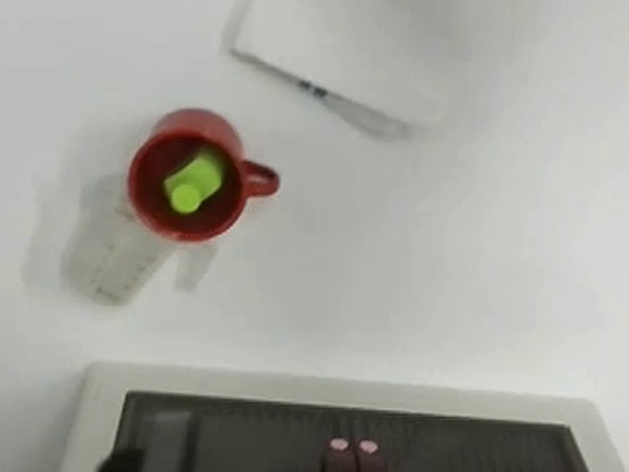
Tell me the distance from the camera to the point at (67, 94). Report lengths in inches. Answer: 34.4 inches, roughly.
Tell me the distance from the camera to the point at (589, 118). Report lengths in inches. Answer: 34.5 inches, roughly.
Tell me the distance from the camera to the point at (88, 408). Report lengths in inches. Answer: 35.7 inches, roughly.
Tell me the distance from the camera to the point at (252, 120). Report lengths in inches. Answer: 34.6 inches, roughly.
